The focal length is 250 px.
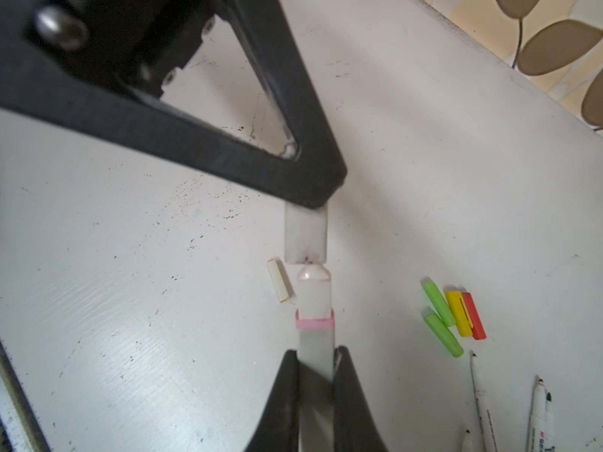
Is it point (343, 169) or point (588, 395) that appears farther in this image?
point (588, 395)

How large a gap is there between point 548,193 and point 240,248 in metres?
0.398

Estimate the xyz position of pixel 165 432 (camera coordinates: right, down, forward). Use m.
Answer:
(-0.102, 0.146, 0.201)

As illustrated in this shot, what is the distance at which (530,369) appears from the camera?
23.8cm

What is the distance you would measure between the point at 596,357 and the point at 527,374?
0.086 m

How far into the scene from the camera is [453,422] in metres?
0.217

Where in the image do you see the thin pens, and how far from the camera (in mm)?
(538, 422), 216 mm

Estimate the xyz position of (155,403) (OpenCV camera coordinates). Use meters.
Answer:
(-0.113, 0.129, 0.207)

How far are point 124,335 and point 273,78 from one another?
0.801 ft

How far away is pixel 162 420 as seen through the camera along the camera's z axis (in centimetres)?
20.4

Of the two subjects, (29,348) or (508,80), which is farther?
(508,80)

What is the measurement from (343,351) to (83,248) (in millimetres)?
269

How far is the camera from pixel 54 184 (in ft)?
0.865

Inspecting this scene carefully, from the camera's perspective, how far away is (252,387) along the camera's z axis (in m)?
0.216

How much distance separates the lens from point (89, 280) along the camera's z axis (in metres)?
0.235

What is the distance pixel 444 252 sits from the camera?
273 millimetres

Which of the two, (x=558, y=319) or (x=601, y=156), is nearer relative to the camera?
(x=558, y=319)

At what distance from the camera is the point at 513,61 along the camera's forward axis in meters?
0.425

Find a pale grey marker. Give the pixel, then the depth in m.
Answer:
[314, 336], 0.077 m

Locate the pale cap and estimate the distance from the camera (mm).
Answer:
(306, 238), 79 mm
